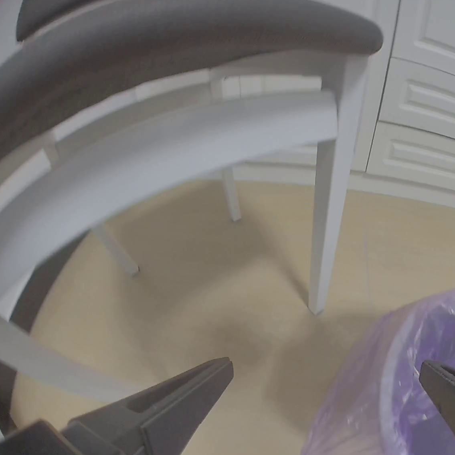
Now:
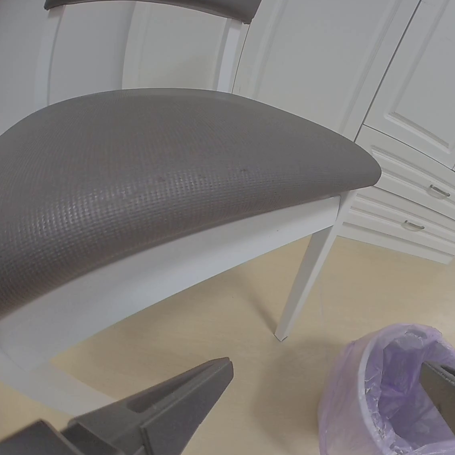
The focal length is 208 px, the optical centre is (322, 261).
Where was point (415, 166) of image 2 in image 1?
out of view
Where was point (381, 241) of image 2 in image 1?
[439, 197]
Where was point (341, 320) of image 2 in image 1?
[391, 290]
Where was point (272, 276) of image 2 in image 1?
[309, 242]
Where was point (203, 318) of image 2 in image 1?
[231, 292]
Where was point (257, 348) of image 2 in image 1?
[288, 323]
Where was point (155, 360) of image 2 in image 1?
[181, 336]
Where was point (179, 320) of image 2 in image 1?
[208, 295]
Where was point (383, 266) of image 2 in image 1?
[443, 226]
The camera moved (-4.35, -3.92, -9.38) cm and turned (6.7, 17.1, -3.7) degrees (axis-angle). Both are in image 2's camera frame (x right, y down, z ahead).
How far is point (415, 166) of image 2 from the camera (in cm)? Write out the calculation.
Same point in image 1: out of view, so can't triangulate
Depth ~ 66.7 cm
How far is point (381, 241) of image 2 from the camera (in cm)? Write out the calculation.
Same point in image 1: (439, 197)
Lens distortion: too large to triangulate
Depth ~ 93.3 cm
